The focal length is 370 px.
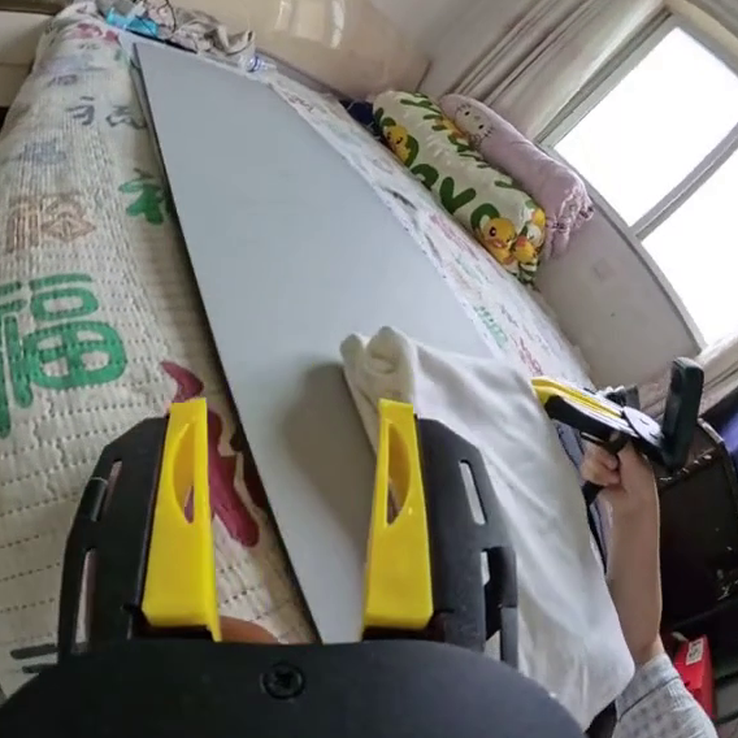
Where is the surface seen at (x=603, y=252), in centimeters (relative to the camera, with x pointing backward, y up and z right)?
(-198.7, 71.2, 146.3)

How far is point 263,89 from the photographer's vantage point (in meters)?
1.080

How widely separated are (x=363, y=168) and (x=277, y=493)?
1.156 meters

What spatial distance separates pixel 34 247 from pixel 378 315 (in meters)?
0.365

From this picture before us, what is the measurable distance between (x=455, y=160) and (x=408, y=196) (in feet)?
2.484

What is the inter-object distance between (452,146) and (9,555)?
2.169m

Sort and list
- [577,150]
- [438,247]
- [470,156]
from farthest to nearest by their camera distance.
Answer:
1. [577,150]
2. [470,156]
3. [438,247]

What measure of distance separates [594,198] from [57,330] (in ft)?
8.846

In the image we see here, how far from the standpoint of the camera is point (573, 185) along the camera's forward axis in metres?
1.608

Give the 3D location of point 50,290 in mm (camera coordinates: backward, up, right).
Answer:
(-199, 65, -232)

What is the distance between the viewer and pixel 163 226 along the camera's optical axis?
32.2cm

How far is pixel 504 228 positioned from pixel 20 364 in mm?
1802

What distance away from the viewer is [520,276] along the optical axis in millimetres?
2003

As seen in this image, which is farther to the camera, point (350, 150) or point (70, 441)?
point (350, 150)

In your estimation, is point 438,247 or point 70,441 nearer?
point 70,441

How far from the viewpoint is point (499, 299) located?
43.52 inches

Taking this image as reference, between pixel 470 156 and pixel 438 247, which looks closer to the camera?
pixel 438 247

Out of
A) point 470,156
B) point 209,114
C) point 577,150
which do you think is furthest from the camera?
point 577,150

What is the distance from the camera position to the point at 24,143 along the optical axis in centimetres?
27.5

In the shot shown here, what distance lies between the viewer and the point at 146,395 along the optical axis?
0.207 meters

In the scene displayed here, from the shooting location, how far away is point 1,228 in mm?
204

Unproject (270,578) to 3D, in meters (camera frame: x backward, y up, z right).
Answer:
(-0.188, -0.124, -0.054)

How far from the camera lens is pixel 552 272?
2183mm
